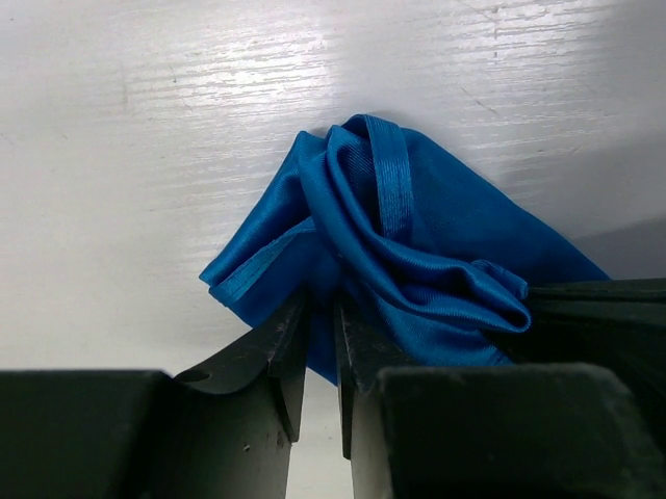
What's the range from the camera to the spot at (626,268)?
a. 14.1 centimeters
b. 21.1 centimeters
a. 14.1 centimeters

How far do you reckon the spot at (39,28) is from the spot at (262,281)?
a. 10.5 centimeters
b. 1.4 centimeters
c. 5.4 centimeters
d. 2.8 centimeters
a. 10.5 centimeters

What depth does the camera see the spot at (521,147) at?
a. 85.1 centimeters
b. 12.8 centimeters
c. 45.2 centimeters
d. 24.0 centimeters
b. 12.8 centimeters

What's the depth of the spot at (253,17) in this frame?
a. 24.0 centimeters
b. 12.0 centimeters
b. 12.0 centimeters

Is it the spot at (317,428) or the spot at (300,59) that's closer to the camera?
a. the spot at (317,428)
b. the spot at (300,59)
b. the spot at (300,59)

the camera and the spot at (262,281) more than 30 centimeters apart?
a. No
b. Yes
a. No

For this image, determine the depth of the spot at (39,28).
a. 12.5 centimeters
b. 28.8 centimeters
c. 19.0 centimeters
a. 12.5 centimeters

